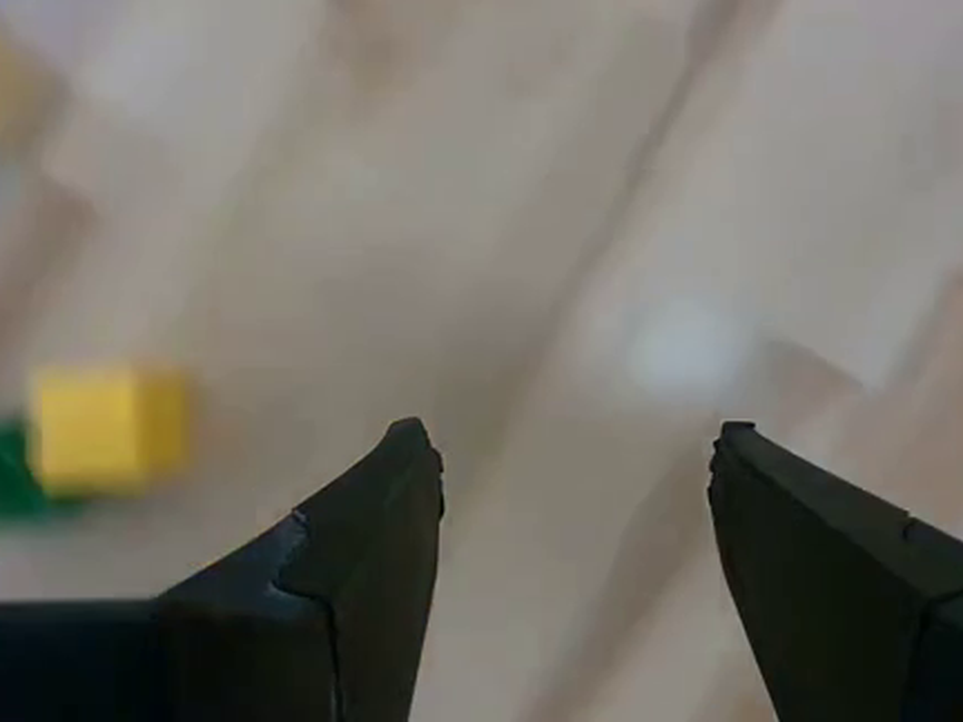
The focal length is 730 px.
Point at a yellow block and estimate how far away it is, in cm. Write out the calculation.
Pixel: (112, 413)
Edges: (110, 368), (110, 491)
Size in the image = 491 - 368 = 123 px
Real size ≈ 3.4 cm
Depth = focal length * real size / size in the image = 730 * 3.4 / 123 = 20.2 cm
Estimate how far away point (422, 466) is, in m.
0.090
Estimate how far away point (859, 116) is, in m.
0.230
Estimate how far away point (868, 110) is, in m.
0.230
